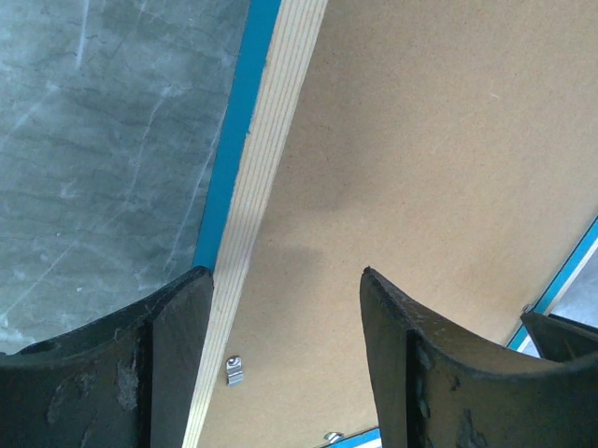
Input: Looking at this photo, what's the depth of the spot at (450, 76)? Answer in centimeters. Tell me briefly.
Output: Measured from the camera, the spot at (450, 76) is 16.8cm away.
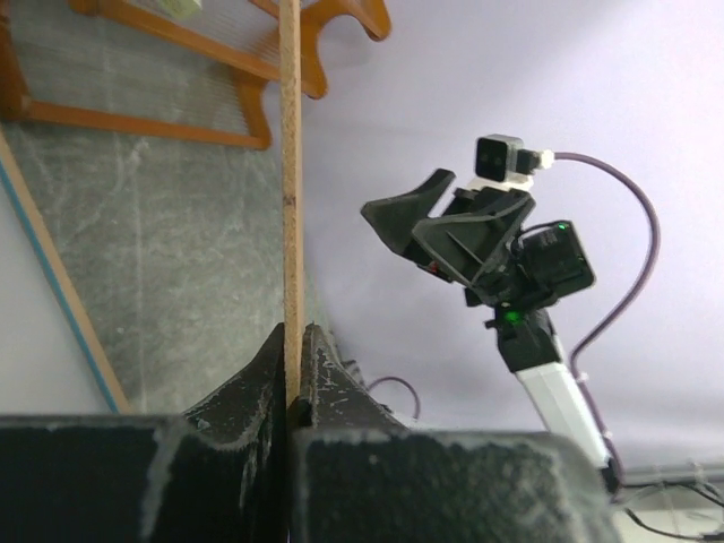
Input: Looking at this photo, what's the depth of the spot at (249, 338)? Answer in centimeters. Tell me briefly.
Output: Measured from the camera, the spot at (249, 338) is 73.7cm away.
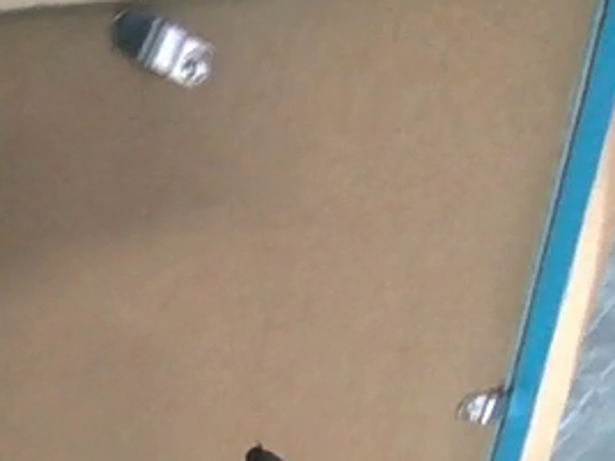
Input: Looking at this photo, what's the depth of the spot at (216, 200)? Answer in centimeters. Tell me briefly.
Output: Measured from the camera, the spot at (216, 200) is 20.5cm away.
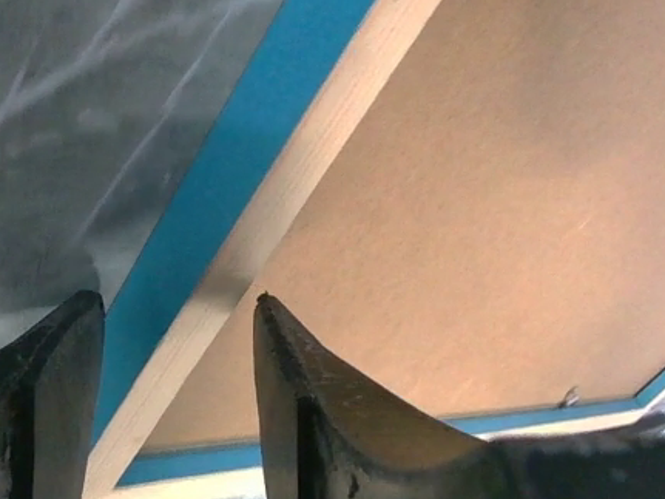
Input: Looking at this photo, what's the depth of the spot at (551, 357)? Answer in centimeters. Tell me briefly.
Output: Measured from the camera, the spot at (551, 357) is 33.7cm away.
